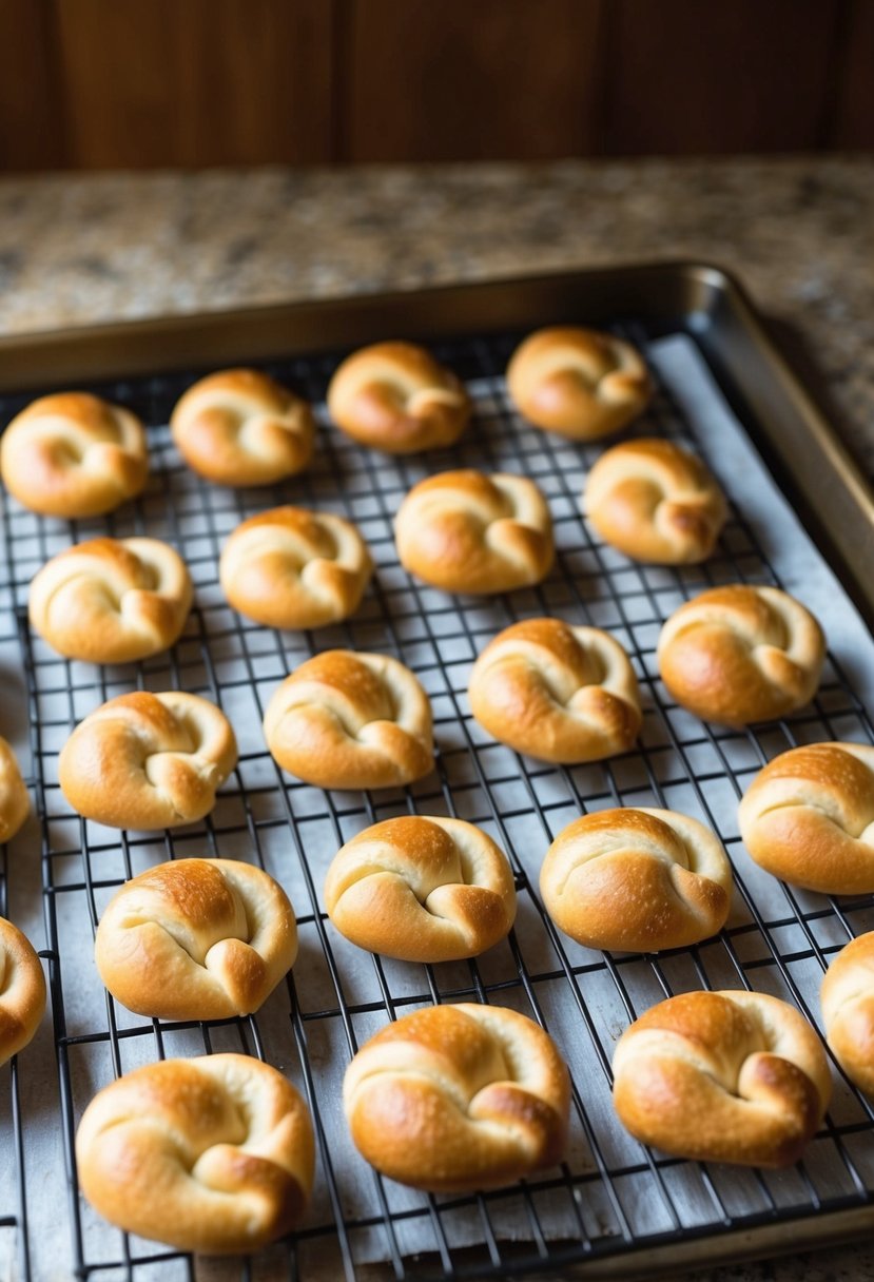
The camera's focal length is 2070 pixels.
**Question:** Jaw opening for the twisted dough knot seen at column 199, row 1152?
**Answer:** 2.4 inches

